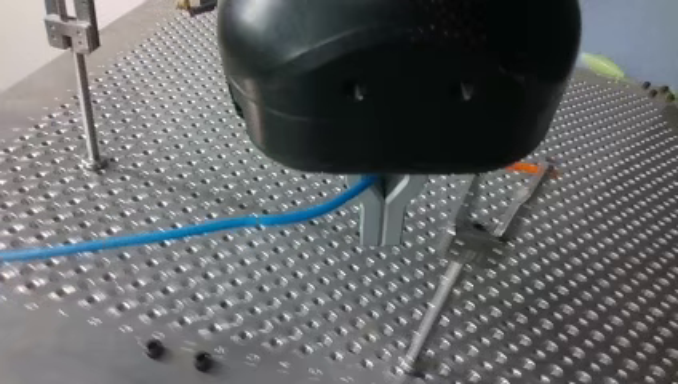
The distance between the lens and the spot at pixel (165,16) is 67.3 cm.
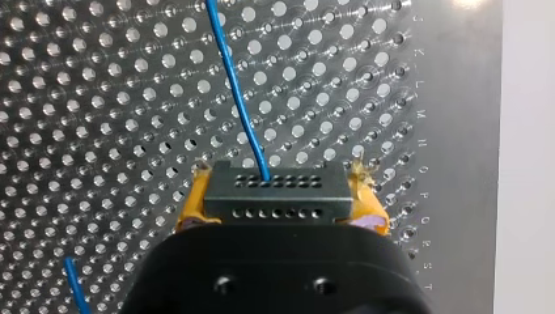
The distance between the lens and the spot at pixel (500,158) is 27.5 cm.
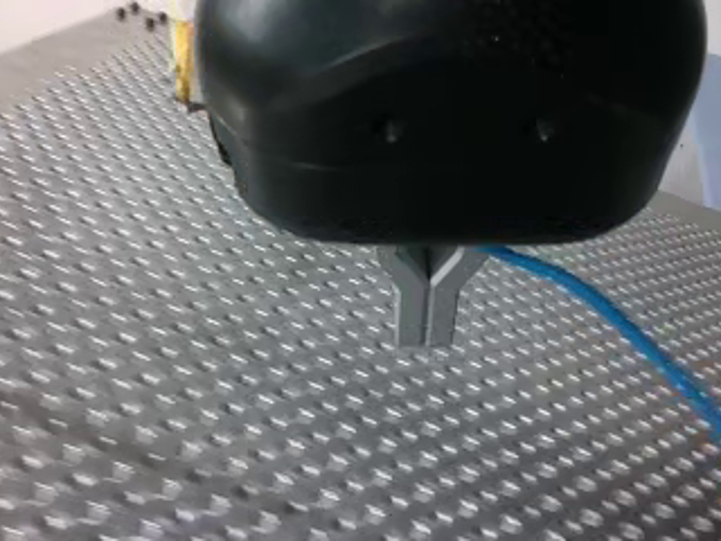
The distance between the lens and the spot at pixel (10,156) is 42.9 cm.
